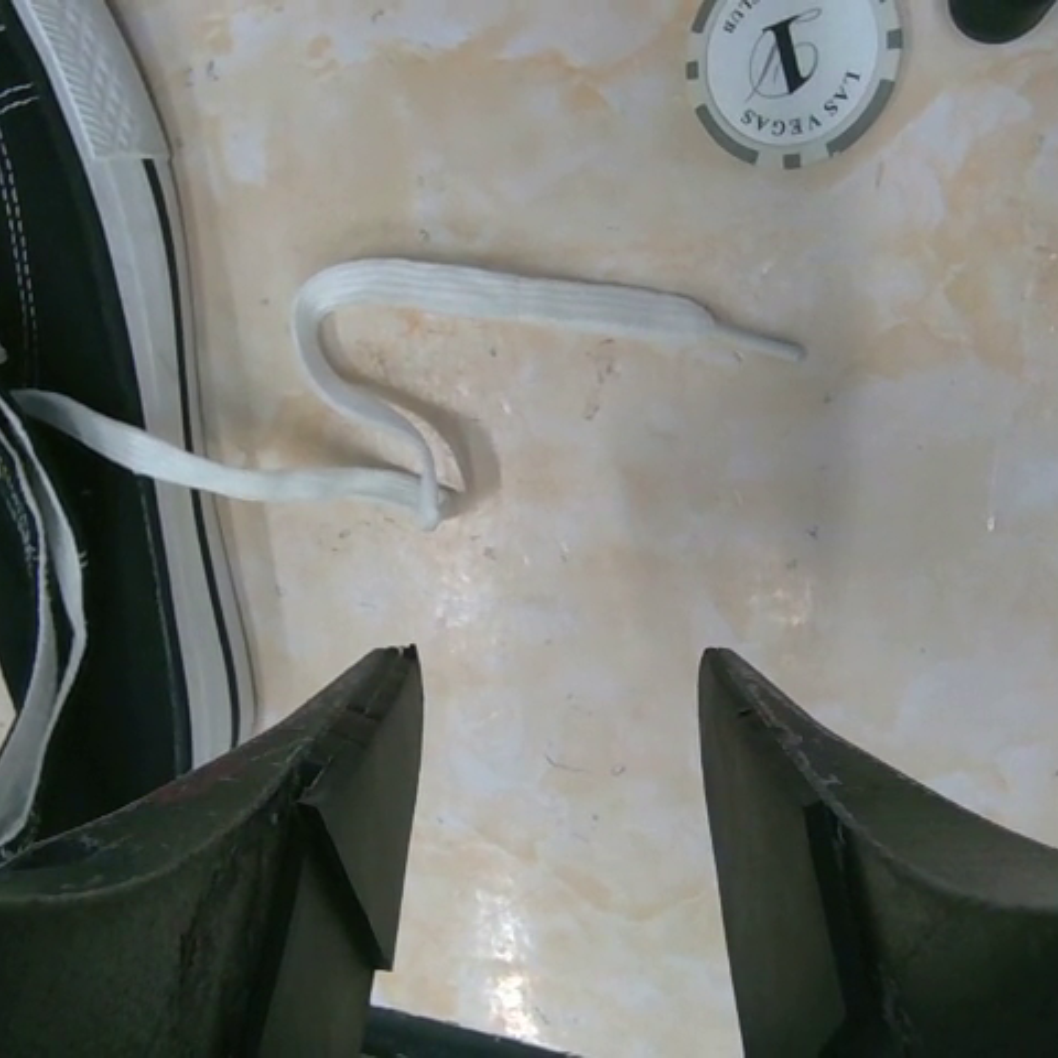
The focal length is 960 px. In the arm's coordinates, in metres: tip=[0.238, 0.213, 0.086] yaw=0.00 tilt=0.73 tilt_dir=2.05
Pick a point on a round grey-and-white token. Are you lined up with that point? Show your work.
Round grey-and-white token: at (794, 60)
Where the gripper would land if lowered straight down: (680, 556)
Error right in the picture ≈ 0.021 m
Error up in the picture ≈ 0.100 m
Picture right, in the arm's axes = (cos(yaw), sin(yaw)) = (cos(0.00), sin(0.00)) = (1.000, 0.000)
Picture up, in the arm's axes = (-sin(yaw), cos(yaw)) = (0.000, 1.000)
Move = error right * picture right + error up * picture up = 0.021 * (1.000, 0.000) + 0.100 * (0.000, 1.000) = (0.021, 0.100) m
Target = tip + move = (0.238, 0.213) + (0.021, 0.100) = (0.259, 0.313) m
Distance to move = sqrt(0.021^2 + 0.100^2) = 0.102 m
Lined up (within 0.02 m)? 0.102 >= 0.02, so no
